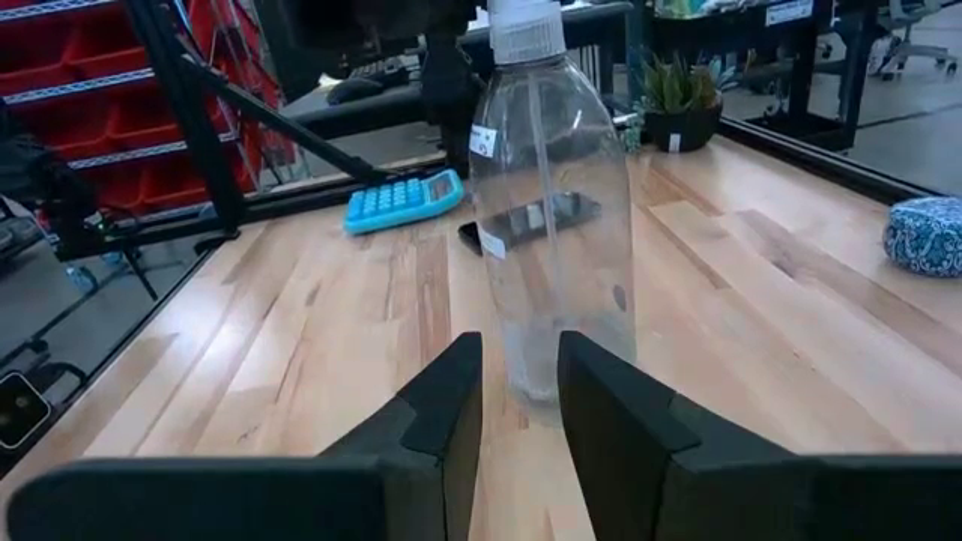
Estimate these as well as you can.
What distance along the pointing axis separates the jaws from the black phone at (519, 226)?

Around 5.1 inches to go.

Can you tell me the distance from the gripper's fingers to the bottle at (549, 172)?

Close to 5.0 inches.

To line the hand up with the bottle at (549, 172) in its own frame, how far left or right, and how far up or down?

Move 0.9 inches to the right and 0.8 inches up.

